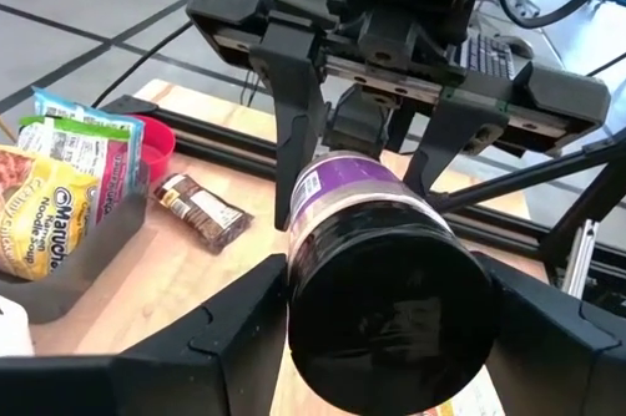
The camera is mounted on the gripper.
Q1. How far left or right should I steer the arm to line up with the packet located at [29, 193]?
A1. 308 mm to the left

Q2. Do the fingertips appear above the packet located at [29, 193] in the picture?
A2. no

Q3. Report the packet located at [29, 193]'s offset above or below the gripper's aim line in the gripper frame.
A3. 74 mm down

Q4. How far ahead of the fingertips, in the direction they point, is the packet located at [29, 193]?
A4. approximately 266 mm

